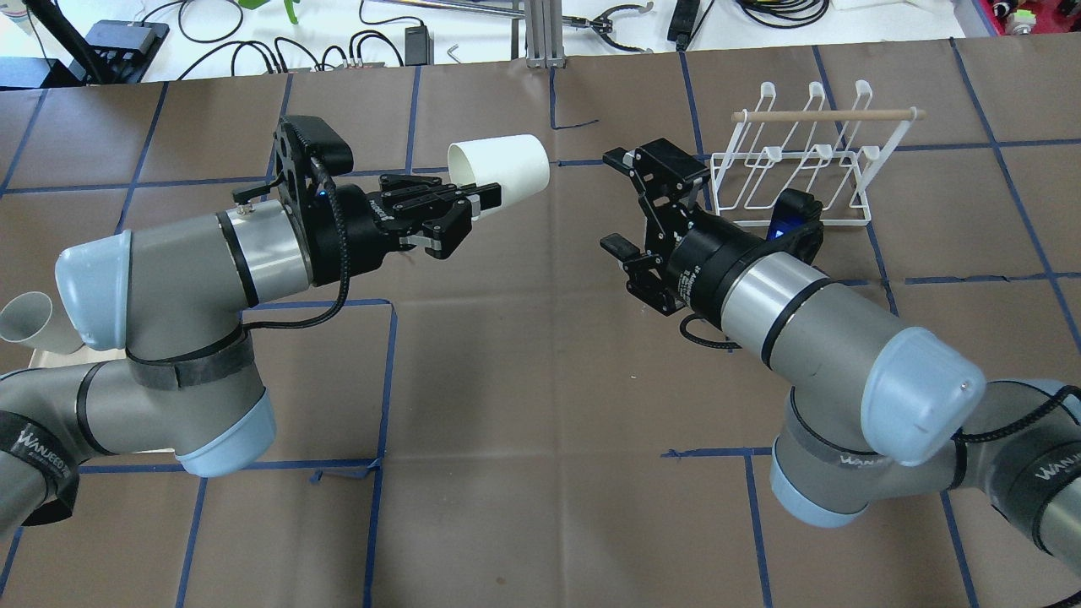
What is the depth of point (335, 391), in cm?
84.2
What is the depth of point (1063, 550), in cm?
35.9
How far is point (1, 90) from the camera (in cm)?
114.7
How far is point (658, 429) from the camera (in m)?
0.80
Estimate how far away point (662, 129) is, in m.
1.00
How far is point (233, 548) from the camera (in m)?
0.77
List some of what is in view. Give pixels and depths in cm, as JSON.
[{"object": "aluminium frame post", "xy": [544, 46], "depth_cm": 102.6}, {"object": "coiled black cable", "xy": [777, 13], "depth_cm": 120.8}, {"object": "black power adapter", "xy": [417, 41], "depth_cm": 121.4}]
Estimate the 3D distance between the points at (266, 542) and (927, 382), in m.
0.77
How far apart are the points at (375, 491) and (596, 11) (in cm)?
102.6
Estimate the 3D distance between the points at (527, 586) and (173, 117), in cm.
101.9
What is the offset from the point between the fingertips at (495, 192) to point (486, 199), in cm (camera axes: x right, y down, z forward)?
-0.7, 1.0, -2.0
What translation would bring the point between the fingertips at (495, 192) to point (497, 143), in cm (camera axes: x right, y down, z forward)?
0.0, -5.3, 2.3
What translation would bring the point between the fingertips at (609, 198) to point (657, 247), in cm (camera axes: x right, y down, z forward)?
3.5, 5.1, -5.3
